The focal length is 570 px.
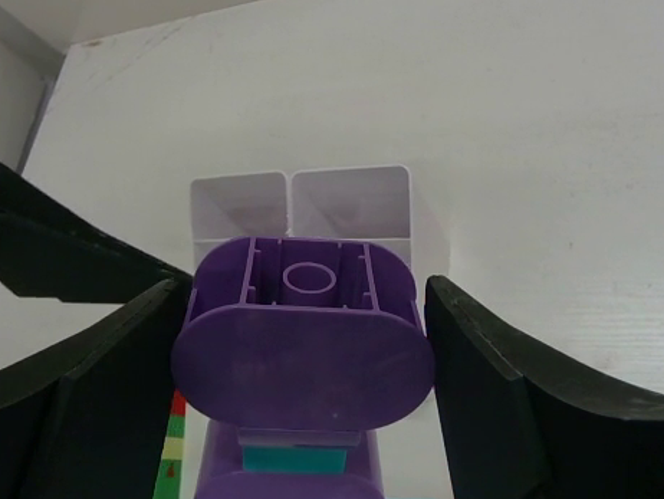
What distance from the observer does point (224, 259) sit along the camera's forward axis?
0.153 m

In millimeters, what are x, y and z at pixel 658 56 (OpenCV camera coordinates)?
(285, -168, 484)

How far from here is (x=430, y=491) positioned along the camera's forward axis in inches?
17.43

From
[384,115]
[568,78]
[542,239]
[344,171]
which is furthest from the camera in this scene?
[384,115]

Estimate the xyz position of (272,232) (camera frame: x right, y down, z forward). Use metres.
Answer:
(-0.058, -0.017, 0.551)

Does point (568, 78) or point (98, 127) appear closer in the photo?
point (568, 78)

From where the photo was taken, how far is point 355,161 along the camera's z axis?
0.576m

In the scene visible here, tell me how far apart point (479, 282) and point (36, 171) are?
0.640 metres

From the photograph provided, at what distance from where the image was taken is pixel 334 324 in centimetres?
13.0

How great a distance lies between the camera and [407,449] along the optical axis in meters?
0.460

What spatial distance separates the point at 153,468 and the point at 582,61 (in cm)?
52.2

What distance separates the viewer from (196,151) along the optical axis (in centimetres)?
67.4

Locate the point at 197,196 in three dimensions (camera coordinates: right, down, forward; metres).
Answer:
(-0.114, -0.045, 0.478)

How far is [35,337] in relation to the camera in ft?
2.217

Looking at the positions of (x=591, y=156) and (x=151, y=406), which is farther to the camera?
(x=591, y=156)

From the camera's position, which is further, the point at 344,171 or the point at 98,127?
the point at 98,127

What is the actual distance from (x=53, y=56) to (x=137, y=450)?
3.138 feet

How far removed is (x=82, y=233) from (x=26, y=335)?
578 mm

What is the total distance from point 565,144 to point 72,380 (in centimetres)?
48.8

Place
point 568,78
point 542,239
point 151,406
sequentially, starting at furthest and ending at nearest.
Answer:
1. point 568,78
2. point 542,239
3. point 151,406

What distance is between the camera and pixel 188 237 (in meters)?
0.632

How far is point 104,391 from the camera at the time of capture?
9.5 centimetres

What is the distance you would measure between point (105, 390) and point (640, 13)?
1.873ft
